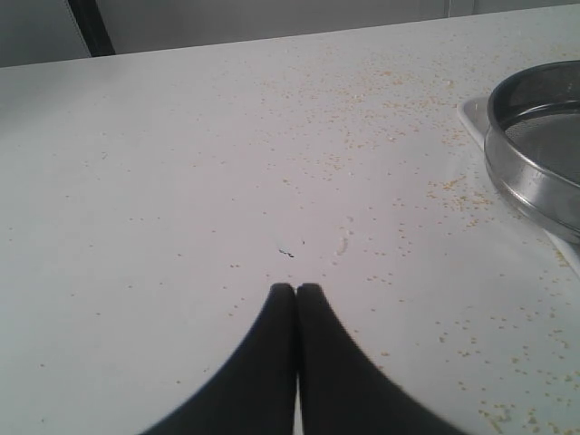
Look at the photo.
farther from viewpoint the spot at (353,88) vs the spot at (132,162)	the spot at (353,88)
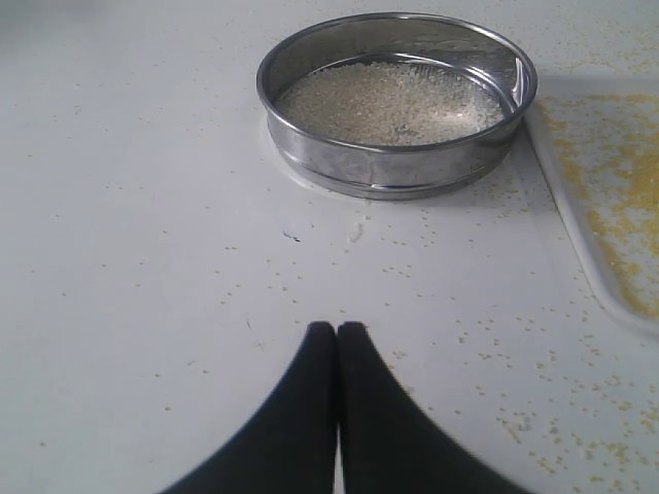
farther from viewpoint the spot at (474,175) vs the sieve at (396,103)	the sieve at (396,103)
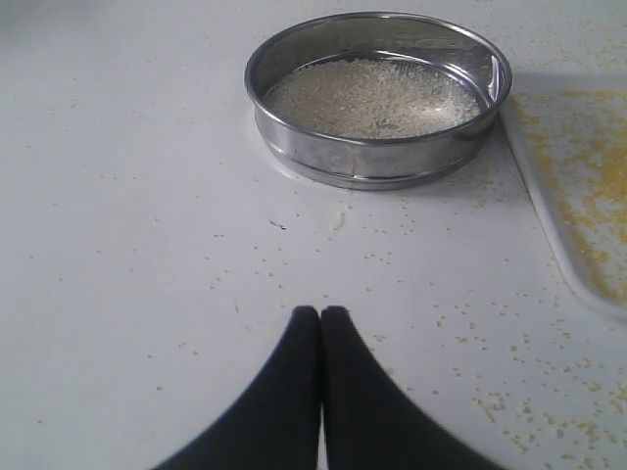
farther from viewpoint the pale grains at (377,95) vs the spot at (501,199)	the pale grains at (377,95)
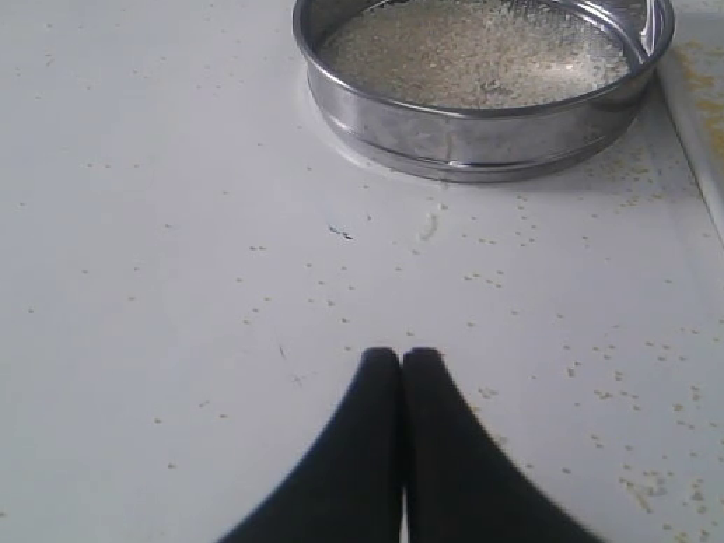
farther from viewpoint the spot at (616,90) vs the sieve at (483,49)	the sieve at (483,49)
